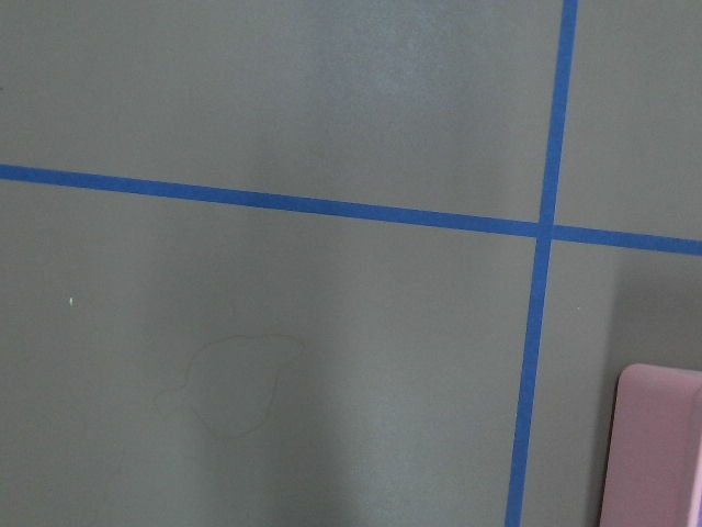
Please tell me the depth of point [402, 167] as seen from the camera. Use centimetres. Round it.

34 cm

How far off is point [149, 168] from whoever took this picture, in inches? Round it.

14 in

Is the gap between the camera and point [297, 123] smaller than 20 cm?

No

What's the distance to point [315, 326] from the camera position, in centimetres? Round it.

34 cm

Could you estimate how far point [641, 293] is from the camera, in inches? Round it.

13 in

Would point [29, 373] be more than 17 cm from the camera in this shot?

Yes

